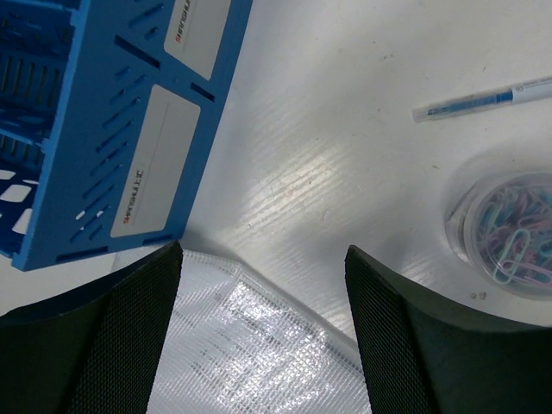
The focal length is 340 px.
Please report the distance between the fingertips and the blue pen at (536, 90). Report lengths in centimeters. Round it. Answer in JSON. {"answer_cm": 18}
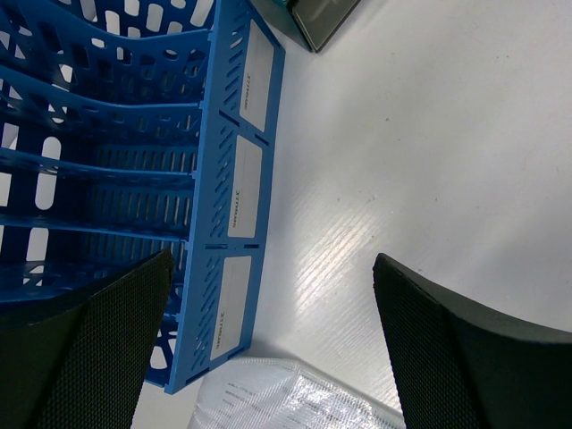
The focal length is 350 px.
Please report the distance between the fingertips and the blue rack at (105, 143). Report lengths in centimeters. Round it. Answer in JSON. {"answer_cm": 37}
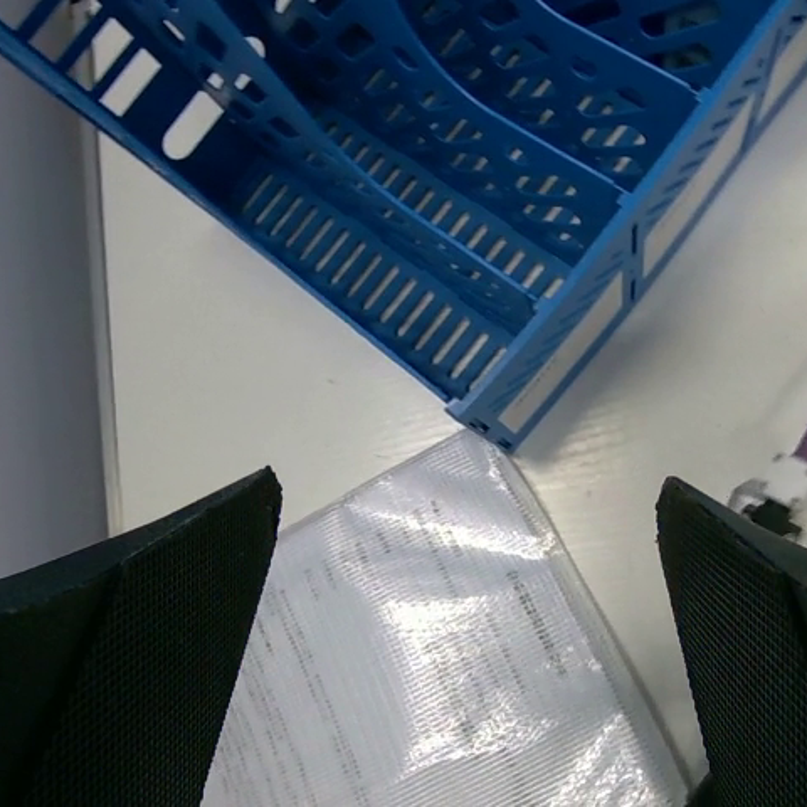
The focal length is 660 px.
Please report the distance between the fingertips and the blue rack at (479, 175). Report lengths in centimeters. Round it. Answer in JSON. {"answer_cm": 25}
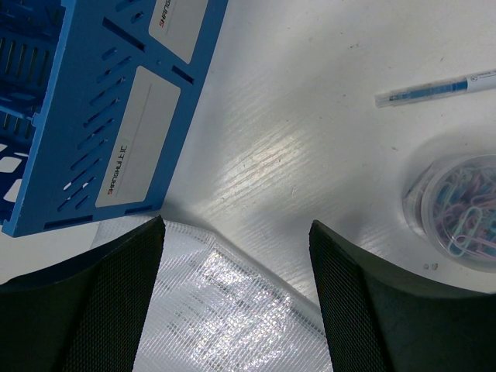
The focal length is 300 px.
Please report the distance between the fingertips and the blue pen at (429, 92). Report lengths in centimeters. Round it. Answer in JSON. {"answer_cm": 16}
